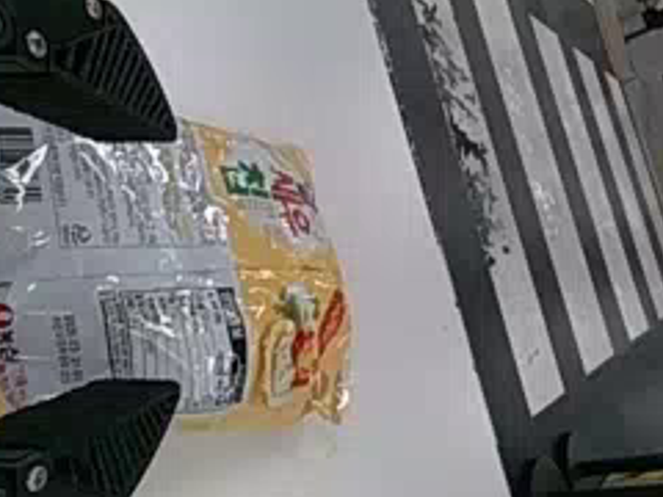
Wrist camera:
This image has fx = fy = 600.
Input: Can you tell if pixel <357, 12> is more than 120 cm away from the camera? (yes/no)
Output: No.
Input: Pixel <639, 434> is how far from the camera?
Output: I'd say 324 cm.
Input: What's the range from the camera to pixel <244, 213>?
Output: It's roughly 32 cm from the lens.
